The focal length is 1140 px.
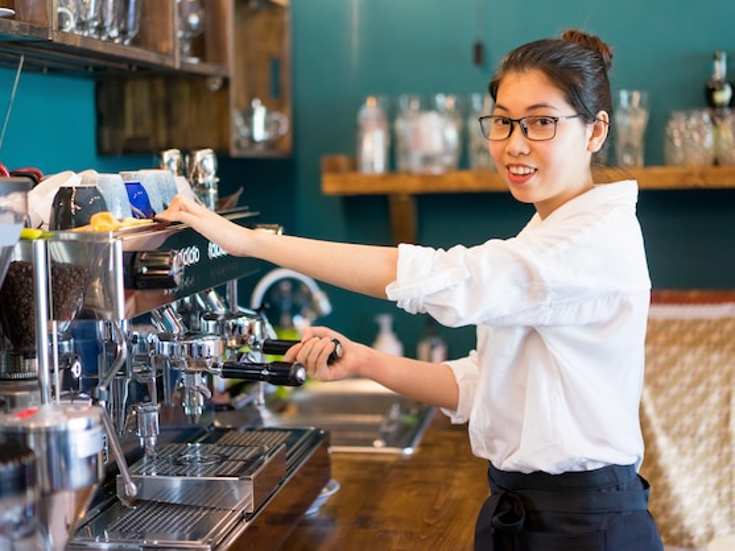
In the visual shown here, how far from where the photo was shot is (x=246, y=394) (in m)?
2.25

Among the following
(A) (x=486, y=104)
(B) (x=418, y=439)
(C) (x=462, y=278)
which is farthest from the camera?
(A) (x=486, y=104)

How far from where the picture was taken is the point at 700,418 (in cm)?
272

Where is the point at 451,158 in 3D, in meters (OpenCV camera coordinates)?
(0.24, -0.33, 3.25)

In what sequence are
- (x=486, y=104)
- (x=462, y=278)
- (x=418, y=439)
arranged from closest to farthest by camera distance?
(x=462, y=278) → (x=418, y=439) → (x=486, y=104)

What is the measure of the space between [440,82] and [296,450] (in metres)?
1.67

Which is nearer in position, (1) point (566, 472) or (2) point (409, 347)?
(1) point (566, 472)

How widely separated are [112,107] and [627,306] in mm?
1612

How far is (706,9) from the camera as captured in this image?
320cm

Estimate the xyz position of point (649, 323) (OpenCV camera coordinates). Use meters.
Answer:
(0.70, 0.12, 2.82)

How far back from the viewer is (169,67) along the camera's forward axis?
7.75 ft

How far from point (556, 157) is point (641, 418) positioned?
130cm

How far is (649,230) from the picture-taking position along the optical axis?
3.26 m

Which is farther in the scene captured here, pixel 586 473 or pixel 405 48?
pixel 405 48

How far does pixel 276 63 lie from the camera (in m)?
3.41

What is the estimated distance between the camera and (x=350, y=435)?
2.83 meters

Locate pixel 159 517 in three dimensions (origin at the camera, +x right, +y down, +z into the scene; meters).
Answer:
(-0.29, 0.34, 1.61)

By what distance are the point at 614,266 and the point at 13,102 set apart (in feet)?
4.30

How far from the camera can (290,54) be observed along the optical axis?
344cm

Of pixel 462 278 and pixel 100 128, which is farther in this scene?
pixel 100 128

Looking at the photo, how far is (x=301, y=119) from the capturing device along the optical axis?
11.5ft

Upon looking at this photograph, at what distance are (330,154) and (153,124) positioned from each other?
739 mm

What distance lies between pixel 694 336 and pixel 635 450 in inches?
45.8
